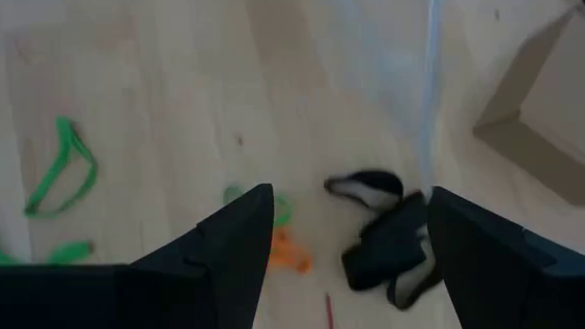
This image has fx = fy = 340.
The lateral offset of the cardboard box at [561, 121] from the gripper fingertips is 16 centimetres right.
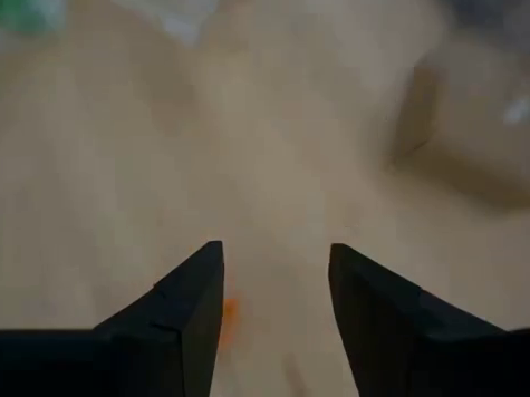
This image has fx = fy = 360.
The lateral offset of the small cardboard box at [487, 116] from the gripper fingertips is 17 centimetres right.
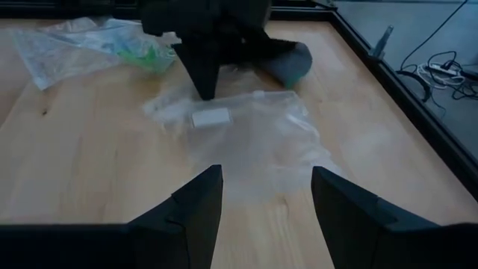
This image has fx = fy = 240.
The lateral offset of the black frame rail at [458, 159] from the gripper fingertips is 25 centimetres right.
